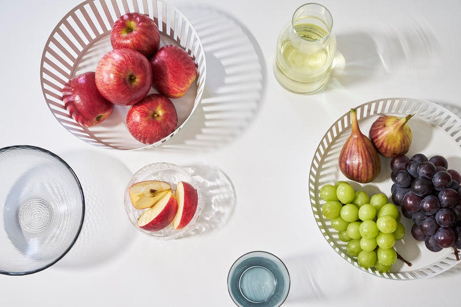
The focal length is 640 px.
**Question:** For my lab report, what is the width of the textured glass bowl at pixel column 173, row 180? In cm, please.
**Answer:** 10.9cm

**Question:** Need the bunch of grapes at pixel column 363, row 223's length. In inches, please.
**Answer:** About 5.4in, I think.

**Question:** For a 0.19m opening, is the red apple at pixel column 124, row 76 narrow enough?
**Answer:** Yes

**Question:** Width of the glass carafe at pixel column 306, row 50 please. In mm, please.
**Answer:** 82mm wide.

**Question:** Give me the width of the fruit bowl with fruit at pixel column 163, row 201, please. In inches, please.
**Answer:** roughly 4.4in

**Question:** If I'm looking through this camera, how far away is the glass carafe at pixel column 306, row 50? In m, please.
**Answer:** The glass carafe at pixel column 306, row 50 sits about 0.890m away.

